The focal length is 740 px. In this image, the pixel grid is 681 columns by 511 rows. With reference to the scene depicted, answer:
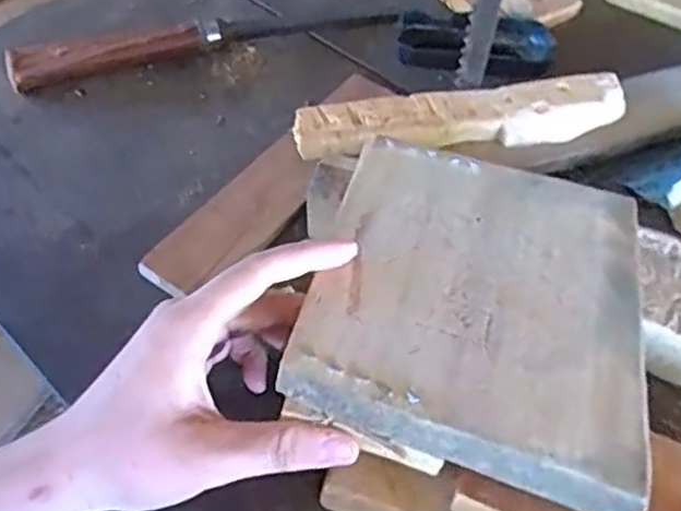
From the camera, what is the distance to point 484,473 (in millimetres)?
315

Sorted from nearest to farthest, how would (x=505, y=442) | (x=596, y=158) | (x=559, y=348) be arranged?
(x=505, y=442)
(x=559, y=348)
(x=596, y=158)

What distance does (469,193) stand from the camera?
0.402 metres

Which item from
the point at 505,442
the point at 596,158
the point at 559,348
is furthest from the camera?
the point at 596,158

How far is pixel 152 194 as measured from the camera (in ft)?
1.563

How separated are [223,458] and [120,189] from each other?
0.223 m

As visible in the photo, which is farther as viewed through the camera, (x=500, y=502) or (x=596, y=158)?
(x=596, y=158)

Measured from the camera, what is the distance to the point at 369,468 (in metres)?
0.339

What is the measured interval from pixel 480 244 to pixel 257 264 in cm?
11.4

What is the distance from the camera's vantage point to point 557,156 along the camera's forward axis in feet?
1.587

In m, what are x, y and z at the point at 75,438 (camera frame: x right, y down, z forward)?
(-0.116, 0.080, 0.317)

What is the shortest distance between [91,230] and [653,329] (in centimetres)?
31.9

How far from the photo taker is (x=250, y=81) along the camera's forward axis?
0.541 meters

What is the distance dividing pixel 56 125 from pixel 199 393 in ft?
0.902

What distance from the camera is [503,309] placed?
348 millimetres

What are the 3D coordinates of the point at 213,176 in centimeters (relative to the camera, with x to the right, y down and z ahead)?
(-8.7, -5.4, 49.5)

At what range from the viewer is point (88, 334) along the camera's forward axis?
16.04 inches

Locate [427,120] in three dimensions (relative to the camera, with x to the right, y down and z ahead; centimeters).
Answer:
(5.4, -8.6, 47.5)

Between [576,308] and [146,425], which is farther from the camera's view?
[576,308]

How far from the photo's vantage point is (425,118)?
0.476 m

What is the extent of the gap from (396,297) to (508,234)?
7.5 cm

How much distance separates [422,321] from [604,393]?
76 mm

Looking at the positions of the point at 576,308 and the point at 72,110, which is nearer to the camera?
the point at 576,308
